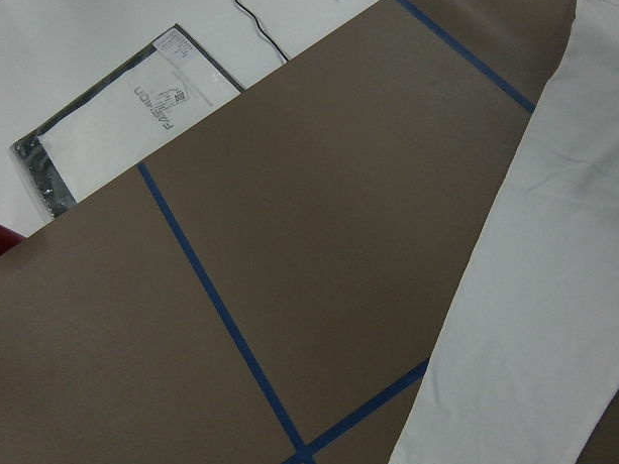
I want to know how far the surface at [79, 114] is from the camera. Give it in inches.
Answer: about 31 in
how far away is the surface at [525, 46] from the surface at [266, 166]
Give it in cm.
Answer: about 33 cm
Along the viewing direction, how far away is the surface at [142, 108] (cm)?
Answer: about 77 cm
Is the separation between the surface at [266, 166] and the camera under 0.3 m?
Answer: no
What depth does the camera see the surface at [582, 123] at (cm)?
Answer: about 50 cm
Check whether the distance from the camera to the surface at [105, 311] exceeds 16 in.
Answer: yes
